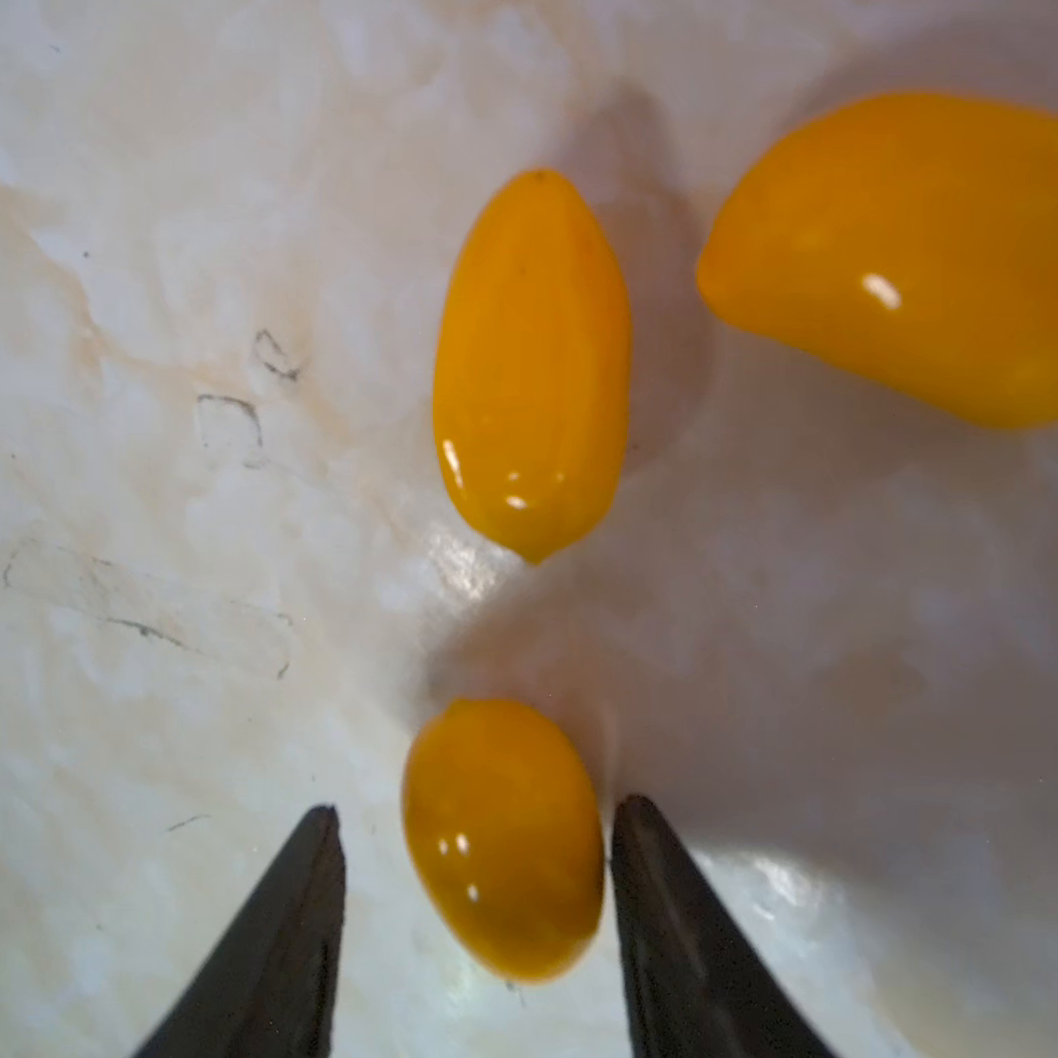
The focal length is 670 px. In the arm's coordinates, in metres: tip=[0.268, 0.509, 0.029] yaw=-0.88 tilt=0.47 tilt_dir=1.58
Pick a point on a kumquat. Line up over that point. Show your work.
Kumquat: at (504, 849)
Spot straight below the gripper: (469, 838)
Error right in the picture ~ 0.008 m
Error up in the picture ~ 0.006 m
Picture right, in the arm's axes = (cos(yaw), sin(yaw)) = (cos(-0.88), sin(-0.88)) = (0.637, -0.771)
Picture up, in the arm's axes = (-sin(yaw), cos(yaw)) = (0.771, 0.637)
Move = error right * picture right + error up * picture up = 0.008 * (0.637, -0.771) + 0.006 * (0.771, 0.637) = (0.010, -0.002) m
New position = tip + move = (0.268, 0.509) + (0.010, -0.002) = (0.278, 0.507) m
Length of the move = sqrt(0.010**2 + (-0.002)**2) = 0.010 m
Lined up to begin with (within 0.02 m)? 0.010 < 0.02, so yes
